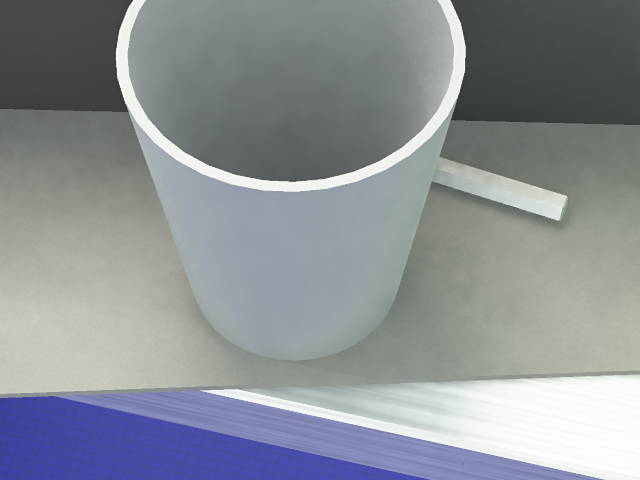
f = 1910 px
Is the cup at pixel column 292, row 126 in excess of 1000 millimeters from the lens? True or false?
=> false
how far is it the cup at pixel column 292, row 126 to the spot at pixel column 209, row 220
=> 87 millimeters
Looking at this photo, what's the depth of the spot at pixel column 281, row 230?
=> 492 millimeters
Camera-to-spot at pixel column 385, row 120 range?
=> 559 millimeters
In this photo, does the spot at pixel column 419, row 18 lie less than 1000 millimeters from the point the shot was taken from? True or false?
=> true
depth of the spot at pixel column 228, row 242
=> 506 millimeters
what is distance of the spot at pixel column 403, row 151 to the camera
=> 480 millimeters
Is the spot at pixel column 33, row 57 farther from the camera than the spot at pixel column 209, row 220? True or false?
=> true
